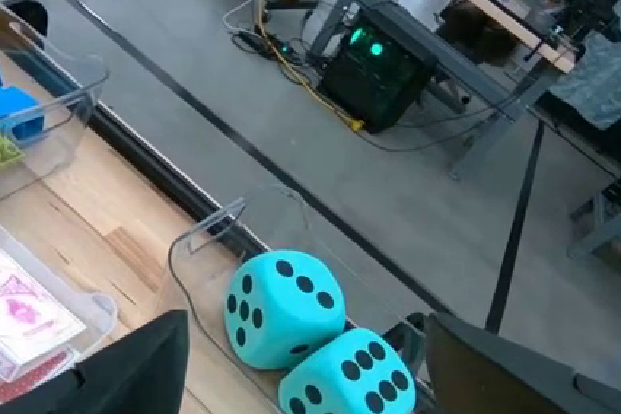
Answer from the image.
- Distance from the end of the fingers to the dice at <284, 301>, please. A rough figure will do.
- My estimate: 272 mm.
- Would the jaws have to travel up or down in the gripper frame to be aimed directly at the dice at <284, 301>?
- Shift down.
